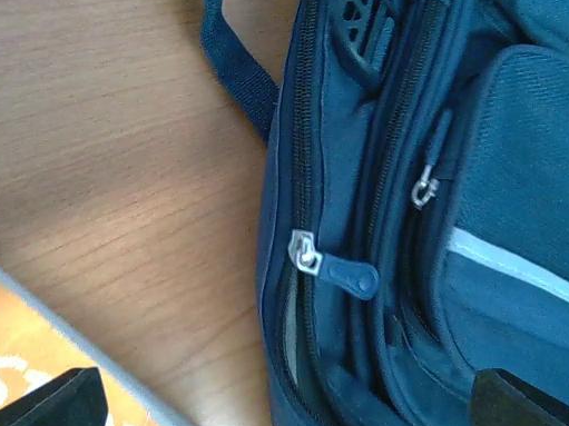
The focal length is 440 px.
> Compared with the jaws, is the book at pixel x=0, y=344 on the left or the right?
left
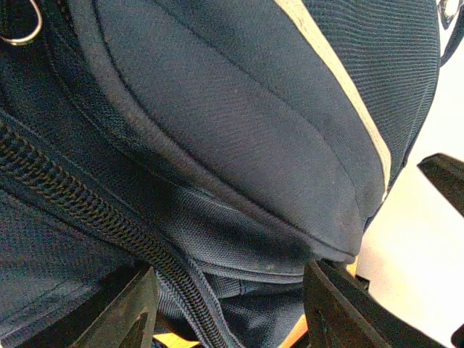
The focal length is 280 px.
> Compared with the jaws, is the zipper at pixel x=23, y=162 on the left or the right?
left
